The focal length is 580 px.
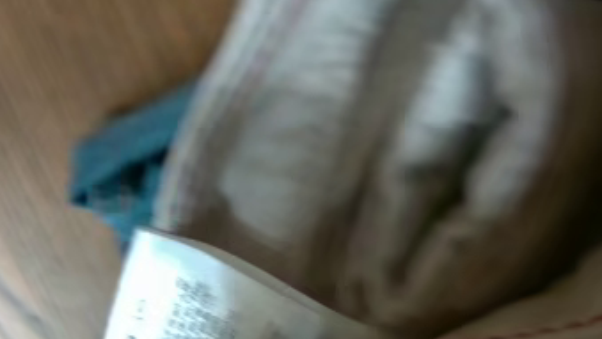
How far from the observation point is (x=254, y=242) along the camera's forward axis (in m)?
0.103

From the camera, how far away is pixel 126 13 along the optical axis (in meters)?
0.203

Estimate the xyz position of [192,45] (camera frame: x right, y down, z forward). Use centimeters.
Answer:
(-3.8, -4.3, 20.7)

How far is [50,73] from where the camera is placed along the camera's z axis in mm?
203

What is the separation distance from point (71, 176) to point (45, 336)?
64 mm

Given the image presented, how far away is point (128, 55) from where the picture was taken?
0.205 meters

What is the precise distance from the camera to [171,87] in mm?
207

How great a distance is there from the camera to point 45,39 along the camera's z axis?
0.202 meters

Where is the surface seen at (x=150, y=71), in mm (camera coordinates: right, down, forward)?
(-53, -34, 206)

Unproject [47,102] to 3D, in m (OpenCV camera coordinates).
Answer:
(-0.089, -0.023, 0.204)

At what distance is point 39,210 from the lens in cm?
20.9

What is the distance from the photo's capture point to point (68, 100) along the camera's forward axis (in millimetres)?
205

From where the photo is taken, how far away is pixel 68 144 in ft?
0.678
